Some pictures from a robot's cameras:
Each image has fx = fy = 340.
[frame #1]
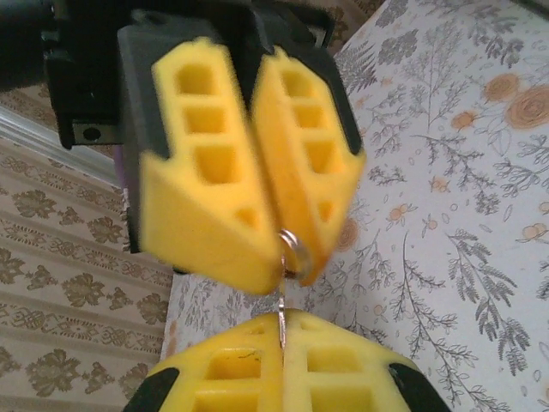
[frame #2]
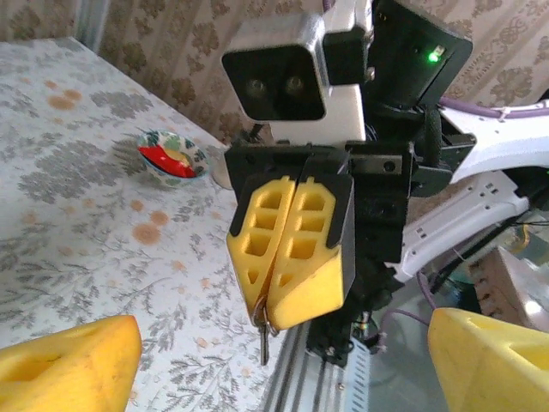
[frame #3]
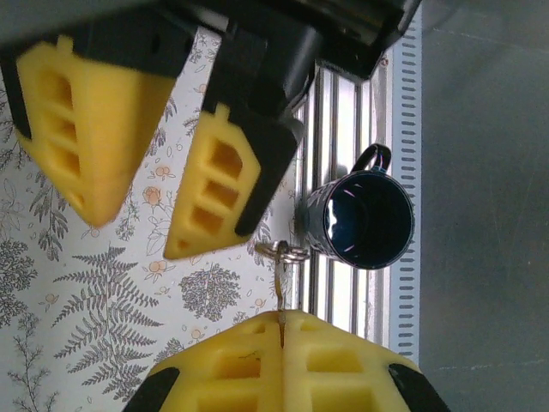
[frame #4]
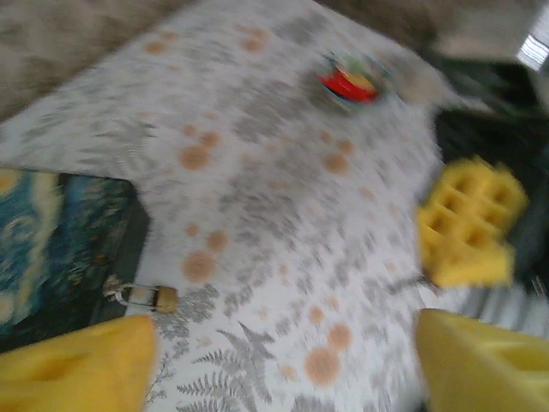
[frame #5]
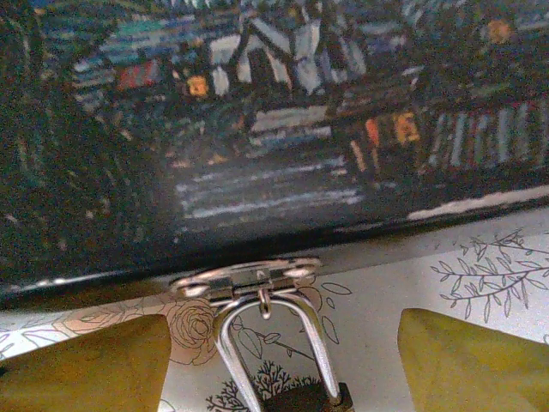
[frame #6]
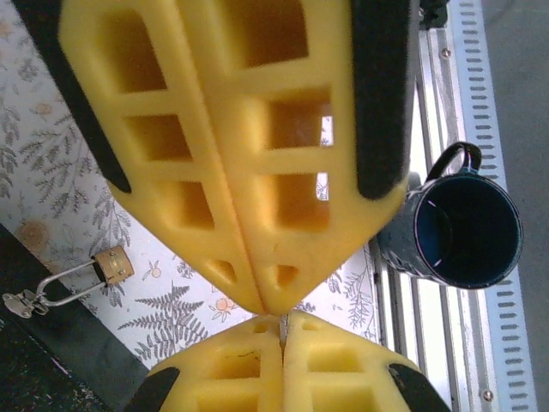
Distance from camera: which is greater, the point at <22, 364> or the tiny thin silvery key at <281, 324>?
The point at <22, 364>
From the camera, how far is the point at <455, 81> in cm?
36.0 cm
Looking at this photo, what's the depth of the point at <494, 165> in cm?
35.3 cm
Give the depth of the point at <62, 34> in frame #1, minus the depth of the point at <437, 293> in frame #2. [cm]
-70.9 cm
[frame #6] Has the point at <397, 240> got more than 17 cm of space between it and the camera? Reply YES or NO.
YES
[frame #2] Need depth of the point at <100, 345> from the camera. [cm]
7.6 cm
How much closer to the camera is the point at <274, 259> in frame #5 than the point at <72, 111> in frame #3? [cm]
4.1 cm
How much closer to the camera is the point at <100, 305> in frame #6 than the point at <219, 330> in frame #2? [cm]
14.7 cm
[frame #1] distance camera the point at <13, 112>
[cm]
67.1 cm
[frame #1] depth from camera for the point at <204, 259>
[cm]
7.9 cm
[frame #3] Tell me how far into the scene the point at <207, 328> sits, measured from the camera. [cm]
34.8 cm
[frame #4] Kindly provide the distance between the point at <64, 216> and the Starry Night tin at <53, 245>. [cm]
3.4 cm
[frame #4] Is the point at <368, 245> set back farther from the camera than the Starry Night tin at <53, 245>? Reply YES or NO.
YES
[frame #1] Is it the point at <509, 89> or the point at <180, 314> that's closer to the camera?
The point at <509, 89>
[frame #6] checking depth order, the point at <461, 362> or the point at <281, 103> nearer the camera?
The point at <281, 103>
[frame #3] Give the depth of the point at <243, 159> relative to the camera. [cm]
8.7 cm
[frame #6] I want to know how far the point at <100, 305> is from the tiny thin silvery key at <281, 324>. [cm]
27.8 cm
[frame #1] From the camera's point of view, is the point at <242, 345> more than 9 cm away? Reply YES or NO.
NO
